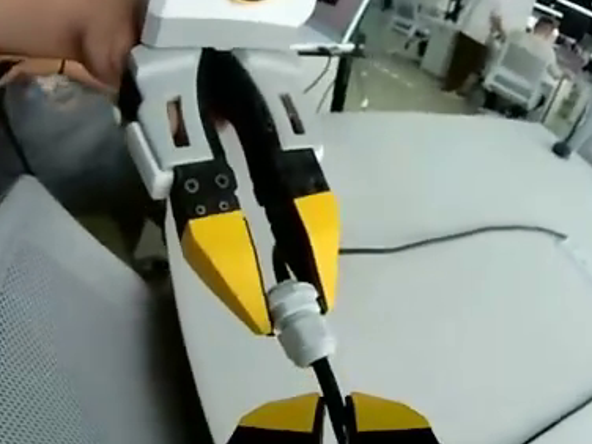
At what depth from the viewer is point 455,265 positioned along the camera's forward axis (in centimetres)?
38.7

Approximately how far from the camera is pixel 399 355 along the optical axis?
0.29 meters

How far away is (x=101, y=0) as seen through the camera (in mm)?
138

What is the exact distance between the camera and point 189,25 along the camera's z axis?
0.12 m

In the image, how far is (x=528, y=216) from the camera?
491 millimetres

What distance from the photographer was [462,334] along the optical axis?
0.31 meters

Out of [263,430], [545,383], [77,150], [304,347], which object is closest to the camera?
[263,430]

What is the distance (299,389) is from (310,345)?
18.1 cm

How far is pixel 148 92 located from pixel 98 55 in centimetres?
6.3

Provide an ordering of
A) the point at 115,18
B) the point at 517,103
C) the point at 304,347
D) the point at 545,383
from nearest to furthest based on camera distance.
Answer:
1. the point at 304,347
2. the point at 115,18
3. the point at 545,383
4. the point at 517,103

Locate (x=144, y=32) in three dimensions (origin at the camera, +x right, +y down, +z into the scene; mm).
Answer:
(-67, -82, 117)

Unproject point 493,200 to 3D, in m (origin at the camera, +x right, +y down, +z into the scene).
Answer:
(0.341, -0.040, 0.508)

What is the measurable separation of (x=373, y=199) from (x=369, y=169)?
79 millimetres

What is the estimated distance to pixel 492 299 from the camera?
1.147 feet

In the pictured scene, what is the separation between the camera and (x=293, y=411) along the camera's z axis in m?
0.09

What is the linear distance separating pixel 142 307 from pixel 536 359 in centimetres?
44.6

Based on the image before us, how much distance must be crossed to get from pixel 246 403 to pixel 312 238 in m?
0.19

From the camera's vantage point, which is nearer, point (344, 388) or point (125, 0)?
point (125, 0)

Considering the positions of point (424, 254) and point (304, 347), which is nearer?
point (304, 347)

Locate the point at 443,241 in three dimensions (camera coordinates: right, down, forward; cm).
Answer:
(19.7, 2.6, 41.8)

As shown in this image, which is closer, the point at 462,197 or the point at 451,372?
the point at 451,372

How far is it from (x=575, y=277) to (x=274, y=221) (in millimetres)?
516

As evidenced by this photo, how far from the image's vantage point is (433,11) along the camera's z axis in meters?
3.86
